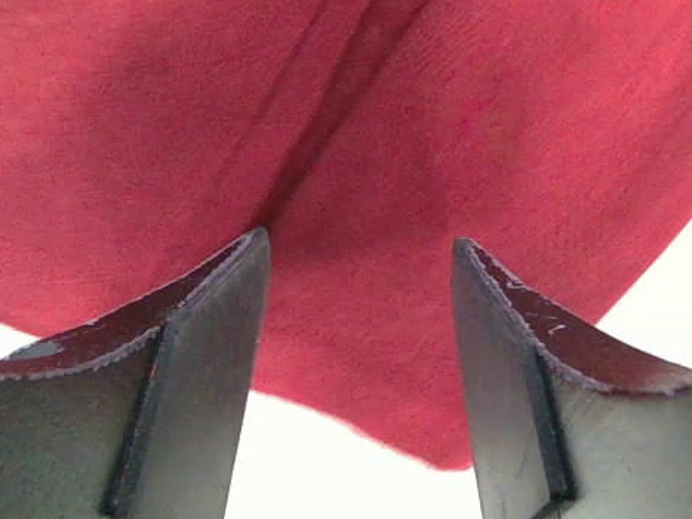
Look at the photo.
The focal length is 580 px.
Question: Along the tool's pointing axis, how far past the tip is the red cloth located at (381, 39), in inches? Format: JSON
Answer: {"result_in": 1.4}

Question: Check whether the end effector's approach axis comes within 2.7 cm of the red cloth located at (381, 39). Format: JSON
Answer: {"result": false}

